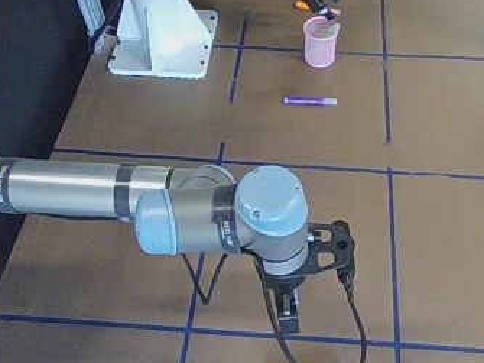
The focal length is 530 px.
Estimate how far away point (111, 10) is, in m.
1.406
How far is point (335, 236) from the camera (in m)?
0.716
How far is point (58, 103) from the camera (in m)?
1.488
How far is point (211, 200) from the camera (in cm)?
59.7
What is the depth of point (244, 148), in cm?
127.4
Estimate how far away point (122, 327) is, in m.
1.027
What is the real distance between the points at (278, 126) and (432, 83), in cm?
43.1
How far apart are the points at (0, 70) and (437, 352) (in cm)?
108.5
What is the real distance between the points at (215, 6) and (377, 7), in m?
0.479
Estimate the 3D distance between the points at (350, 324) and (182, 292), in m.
0.336
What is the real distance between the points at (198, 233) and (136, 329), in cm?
52.2
